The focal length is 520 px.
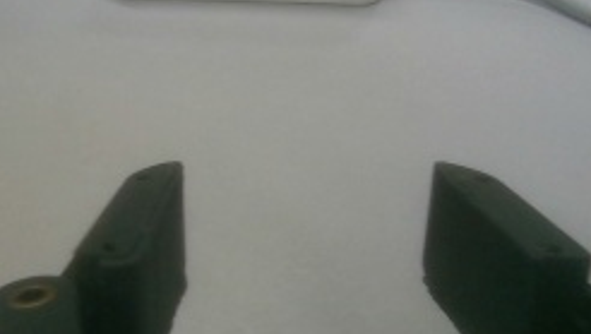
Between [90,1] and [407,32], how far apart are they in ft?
0.65

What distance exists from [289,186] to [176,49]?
117 millimetres

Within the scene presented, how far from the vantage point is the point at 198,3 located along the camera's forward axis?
0.31 meters

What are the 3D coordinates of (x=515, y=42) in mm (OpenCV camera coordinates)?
(106, -61, 261)

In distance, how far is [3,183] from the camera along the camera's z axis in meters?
0.23

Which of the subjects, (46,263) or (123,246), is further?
(46,263)

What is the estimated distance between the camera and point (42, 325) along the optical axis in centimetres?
5.9

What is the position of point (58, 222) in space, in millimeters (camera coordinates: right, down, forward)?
(-99, 23, 210)

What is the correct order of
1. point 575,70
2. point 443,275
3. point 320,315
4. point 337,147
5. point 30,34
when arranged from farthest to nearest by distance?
point 30,34 > point 575,70 > point 337,147 > point 320,315 > point 443,275

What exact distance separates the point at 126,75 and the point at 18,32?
9.5 cm

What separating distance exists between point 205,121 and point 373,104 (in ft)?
0.26

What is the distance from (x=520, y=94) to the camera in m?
0.24

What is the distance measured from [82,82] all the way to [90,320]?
228mm

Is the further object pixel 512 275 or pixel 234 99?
pixel 234 99

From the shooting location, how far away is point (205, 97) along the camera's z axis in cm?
25.4

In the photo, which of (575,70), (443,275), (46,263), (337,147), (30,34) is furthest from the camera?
(30,34)

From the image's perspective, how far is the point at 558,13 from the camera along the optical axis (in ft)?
0.90

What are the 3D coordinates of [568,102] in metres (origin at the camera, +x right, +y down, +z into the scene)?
(0.116, -0.028, 0.232)

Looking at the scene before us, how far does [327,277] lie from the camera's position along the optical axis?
0.608ft

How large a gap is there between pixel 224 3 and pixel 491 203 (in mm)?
254

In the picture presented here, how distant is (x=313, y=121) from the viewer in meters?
0.24

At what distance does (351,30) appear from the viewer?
0.916ft

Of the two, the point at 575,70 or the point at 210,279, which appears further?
the point at 575,70
